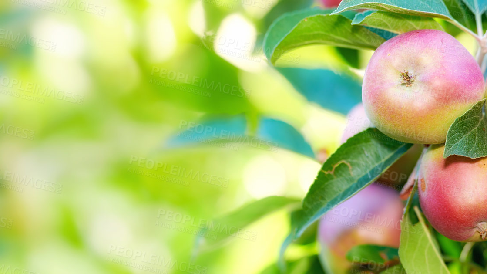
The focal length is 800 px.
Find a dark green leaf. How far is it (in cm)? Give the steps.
Position in the image: (345, 175)
Edge pixels: (280, 258), (388, 136)
Size in pixels = sqrt((388 - 280)**2 + (258 - 136)**2) = 163 px
Physical size ~ 10.1 cm
Distance from the camera = focal length * physical size / size in pixels = 800 * 10.1 / 163 = 49.6 cm
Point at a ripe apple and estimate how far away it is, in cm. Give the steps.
Position in the image: (420, 85)
Edge pixels: (367, 115), (473, 57)
Size in pixels = sqrt((473 - 367)**2 + (115 - 57)**2) = 121 px
Physical size ~ 6.7 cm
Distance from the camera = focal length * physical size / size in pixels = 800 * 6.7 / 121 = 44.3 cm
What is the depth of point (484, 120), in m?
0.46
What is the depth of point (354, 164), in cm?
49.9
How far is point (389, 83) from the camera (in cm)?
44.9
